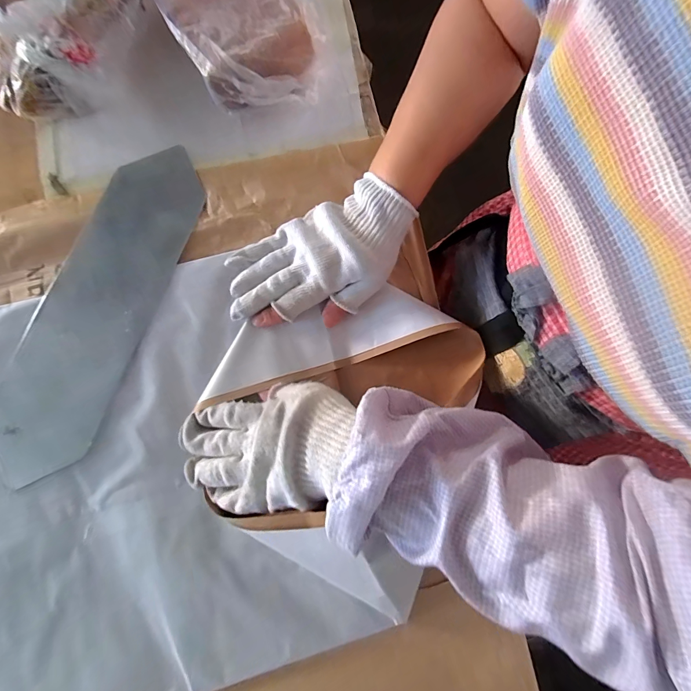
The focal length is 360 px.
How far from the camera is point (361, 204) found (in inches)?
12.01

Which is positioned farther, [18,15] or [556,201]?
[18,15]

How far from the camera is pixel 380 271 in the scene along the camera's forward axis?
12.39 inches

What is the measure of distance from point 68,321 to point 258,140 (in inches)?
10.07

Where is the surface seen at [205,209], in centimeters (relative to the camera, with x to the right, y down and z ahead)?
(-14.2, -14.2, 37.1)

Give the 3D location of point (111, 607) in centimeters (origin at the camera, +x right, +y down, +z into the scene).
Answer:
(-19.0, 21.4, 32.2)

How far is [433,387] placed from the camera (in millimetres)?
326

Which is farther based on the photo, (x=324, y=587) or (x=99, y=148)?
(x=99, y=148)

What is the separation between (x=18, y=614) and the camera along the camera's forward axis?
0.324m

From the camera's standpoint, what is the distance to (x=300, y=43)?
1.103ft

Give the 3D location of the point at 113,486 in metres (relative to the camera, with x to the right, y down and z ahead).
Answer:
(-0.199, 0.121, 0.333)

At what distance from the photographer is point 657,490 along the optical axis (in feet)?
0.592

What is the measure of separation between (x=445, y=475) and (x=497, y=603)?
0.074 metres

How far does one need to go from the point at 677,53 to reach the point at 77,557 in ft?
1.700

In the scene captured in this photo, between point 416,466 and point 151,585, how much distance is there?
25.7 cm

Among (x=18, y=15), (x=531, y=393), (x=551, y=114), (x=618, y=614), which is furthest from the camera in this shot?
(x=18, y=15)

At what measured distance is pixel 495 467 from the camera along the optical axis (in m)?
0.212

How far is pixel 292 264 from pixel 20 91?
0.989ft

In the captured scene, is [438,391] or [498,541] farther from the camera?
[438,391]

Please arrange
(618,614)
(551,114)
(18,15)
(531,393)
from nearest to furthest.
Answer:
(618,614)
(551,114)
(531,393)
(18,15)

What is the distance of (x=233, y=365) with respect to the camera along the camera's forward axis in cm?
33.5

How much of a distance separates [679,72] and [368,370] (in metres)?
0.275

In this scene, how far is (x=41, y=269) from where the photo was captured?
1.197 ft
